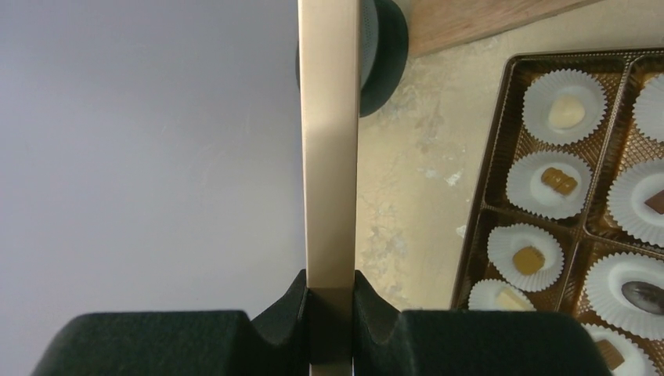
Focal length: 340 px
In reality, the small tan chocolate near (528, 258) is 3 cm wide.
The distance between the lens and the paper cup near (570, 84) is 33 cm.
